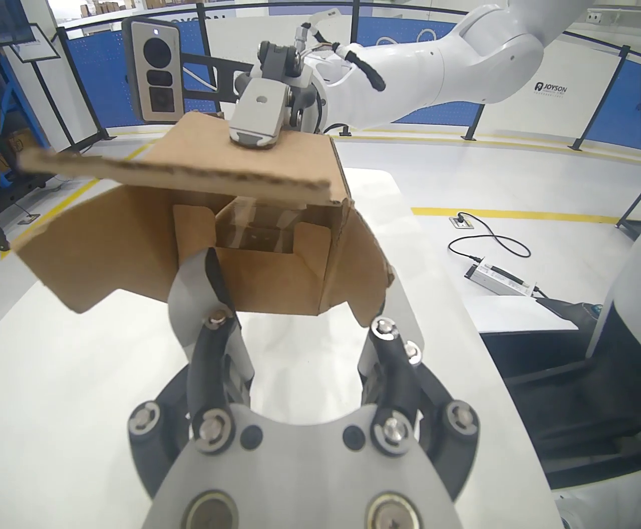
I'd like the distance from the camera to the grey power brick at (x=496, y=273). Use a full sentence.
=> In camera coordinates, the grey power brick at (x=496, y=273) has a depth of 1.096 m.
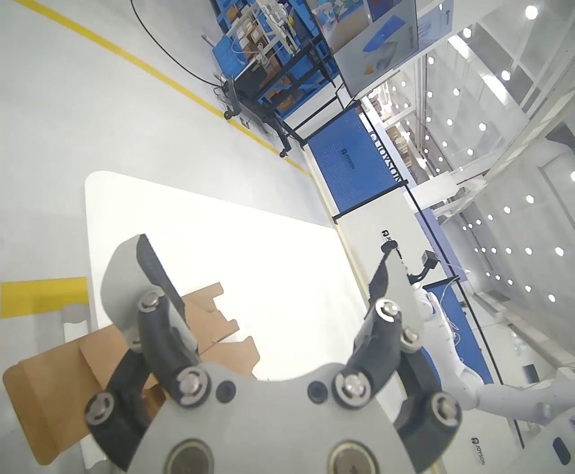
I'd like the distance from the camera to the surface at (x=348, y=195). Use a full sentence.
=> In camera coordinates, the surface at (x=348, y=195) has a depth of 3.413 m.
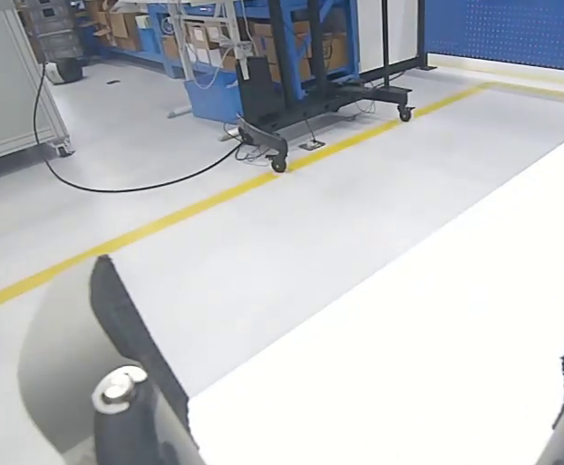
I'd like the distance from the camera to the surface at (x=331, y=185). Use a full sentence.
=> In camera coordinates, the surface at (x=331, y=185) has a depth of 2.021 m.
